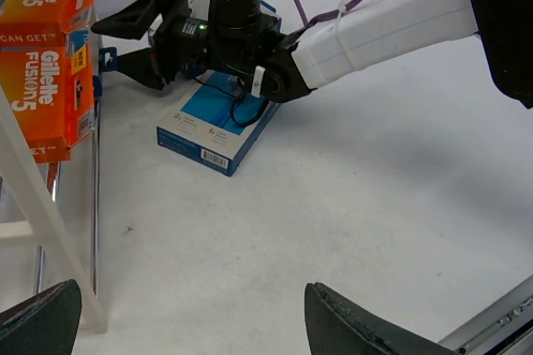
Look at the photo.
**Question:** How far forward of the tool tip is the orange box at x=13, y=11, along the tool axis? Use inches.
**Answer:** About 11.5 in.

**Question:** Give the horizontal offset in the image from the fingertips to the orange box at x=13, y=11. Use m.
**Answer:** 0.166 m to the left.

